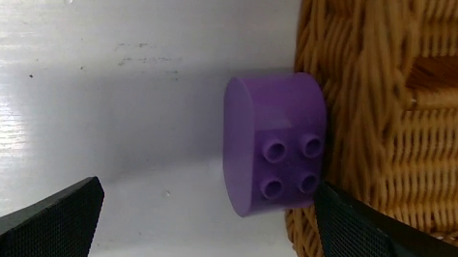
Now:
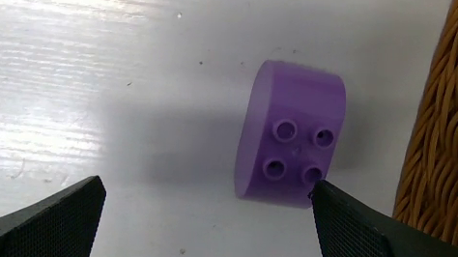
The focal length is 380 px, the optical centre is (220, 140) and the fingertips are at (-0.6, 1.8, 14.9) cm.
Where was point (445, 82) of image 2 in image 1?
[310, 54]
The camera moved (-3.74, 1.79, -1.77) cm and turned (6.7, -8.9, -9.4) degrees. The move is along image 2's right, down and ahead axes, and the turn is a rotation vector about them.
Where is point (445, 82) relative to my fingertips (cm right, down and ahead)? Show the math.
Match in image 1: (310, 54)
Lens distortion: small
With the camera's turn undone = (310, 54) rotated by (-6.7, 8.9, 9.4) degrees = (383, 118)
Disparity in x = 383 - 445 = -62 px
Pixels from centre = 383 - 220 = 163 px
Depth = (focal length * move right - pixels from centre * move ahead) / disparity = (380 * (-3.74) - 163 * (-1.77)) / (-62) = (-1421.2 - (-288.51)) / (-62) = -1132.69 / (-62) = 18.3 cm
Right of the camera = (x - centre x) * depth / focal length = (445 - 220) * 18.3 / 380 = 10.8 cm
Down from the camera = (y - centre y) * depth / focal length = (82 - 140) * 18.3 / 380 = -2.8 cm
Offset = (right, down, depth) - fingertips = (10.8, -2.8, 18.3) - (-0.6, 1.8, 14.9) = (11.4, -4.6, 3.4) cm
Would closing now pinch that exact spot? no
